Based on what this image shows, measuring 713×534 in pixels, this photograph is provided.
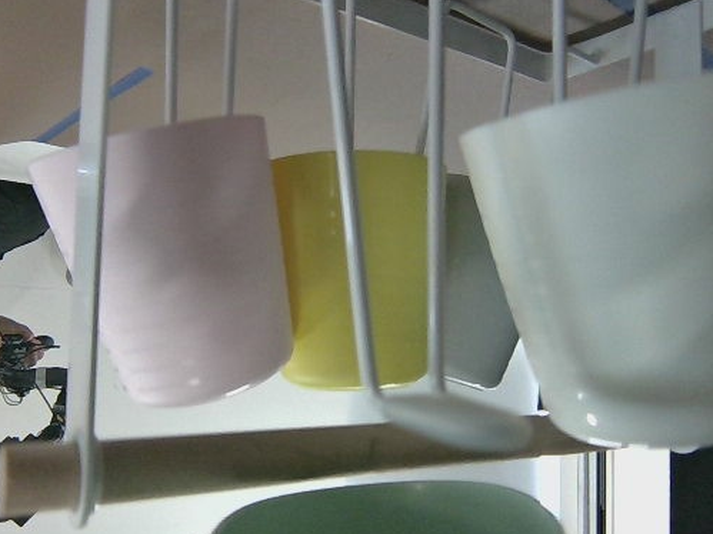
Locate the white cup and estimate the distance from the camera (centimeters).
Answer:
[635,253], 14.3 centimeters

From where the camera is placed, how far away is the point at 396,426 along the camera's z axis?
6.96 inches

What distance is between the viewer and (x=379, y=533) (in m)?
0.18

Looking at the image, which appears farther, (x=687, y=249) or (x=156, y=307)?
(x=156, y=307)

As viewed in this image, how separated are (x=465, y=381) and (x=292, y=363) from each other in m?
0.08

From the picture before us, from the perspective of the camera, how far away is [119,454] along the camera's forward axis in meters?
0.13

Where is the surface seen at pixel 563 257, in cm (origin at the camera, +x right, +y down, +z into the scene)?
(4.7, -0.2, 15.1)

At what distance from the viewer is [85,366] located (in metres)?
0.13

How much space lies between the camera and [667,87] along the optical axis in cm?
13.4

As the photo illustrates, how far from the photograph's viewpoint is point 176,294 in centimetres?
18.0

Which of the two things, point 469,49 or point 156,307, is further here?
point 469,49

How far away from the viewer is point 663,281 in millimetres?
143

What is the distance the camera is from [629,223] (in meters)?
0.14

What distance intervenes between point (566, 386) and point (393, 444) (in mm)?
45

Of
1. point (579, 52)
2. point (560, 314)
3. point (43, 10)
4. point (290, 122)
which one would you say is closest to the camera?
point (560, 314)

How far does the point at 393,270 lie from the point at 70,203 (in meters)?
0.10

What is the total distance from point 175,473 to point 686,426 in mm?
112

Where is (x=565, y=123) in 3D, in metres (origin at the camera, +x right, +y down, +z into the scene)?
(0.044, -0.030, 0.141)
